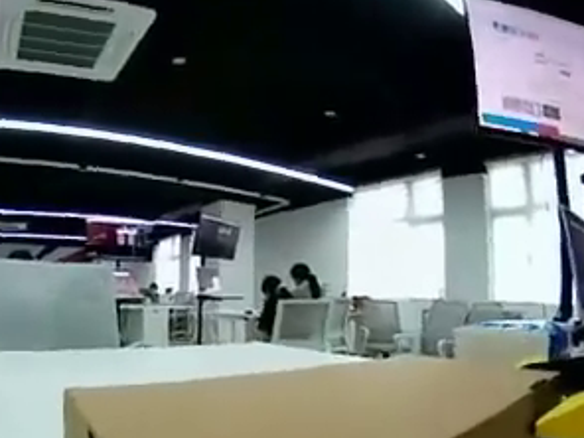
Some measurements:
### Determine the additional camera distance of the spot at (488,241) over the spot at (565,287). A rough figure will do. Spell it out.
three hundred eighty-six centimetres

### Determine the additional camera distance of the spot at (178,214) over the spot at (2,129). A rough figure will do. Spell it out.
two hundred forty-seven centimetres

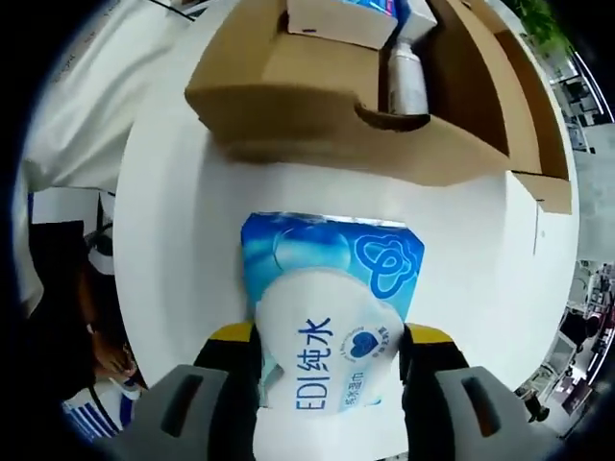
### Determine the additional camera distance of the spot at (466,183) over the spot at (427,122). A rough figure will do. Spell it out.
eleven centimetres

